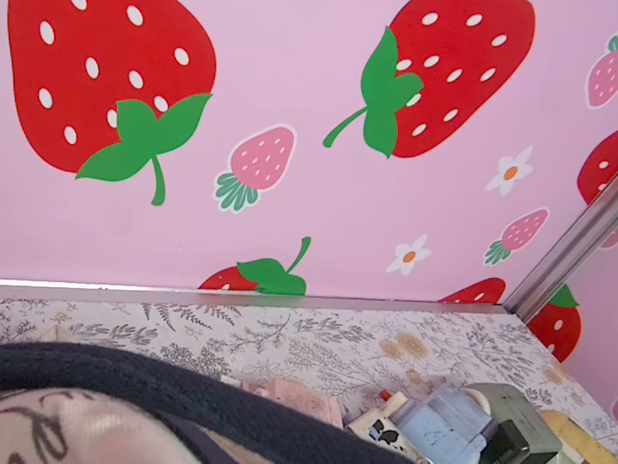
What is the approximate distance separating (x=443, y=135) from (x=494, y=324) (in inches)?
11.92

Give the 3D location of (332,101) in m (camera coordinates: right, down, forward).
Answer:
(0.014, -0.110, 0.519)

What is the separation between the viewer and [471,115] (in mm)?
614

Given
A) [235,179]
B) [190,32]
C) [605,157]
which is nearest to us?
[190,32]

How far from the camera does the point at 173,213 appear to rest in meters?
0.504

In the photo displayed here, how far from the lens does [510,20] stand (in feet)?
1.841

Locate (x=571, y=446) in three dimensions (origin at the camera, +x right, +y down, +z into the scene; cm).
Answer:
(23.6, 19.2, 56.0)

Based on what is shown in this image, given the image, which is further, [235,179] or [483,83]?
[483,83]

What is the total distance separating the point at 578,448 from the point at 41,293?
0.525 metres

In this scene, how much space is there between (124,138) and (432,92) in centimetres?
30.3

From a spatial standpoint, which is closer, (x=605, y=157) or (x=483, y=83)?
(x=483, y=83)

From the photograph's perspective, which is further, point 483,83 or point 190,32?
point 483,83

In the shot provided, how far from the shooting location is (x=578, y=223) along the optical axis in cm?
82.5

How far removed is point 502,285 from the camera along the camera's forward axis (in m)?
0.846

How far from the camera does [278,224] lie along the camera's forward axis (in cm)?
57.9

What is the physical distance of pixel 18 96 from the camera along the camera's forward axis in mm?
377

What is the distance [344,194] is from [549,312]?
0.452m

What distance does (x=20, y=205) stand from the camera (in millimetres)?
424

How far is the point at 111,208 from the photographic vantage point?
469 mm

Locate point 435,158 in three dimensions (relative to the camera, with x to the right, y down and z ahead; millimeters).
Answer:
(125, -71, 626)

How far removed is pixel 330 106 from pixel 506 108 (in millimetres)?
212

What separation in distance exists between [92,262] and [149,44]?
205 millimetres

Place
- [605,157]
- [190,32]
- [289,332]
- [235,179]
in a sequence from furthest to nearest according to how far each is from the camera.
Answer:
[605,157] → [289,332] → [235,179] → [190,32]
